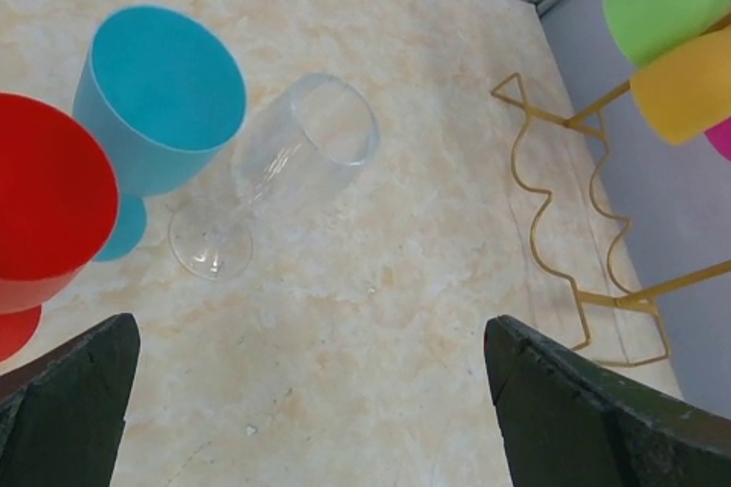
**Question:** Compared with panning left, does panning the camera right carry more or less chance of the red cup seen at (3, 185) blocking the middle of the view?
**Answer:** Less

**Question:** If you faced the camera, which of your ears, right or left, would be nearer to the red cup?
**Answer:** Right

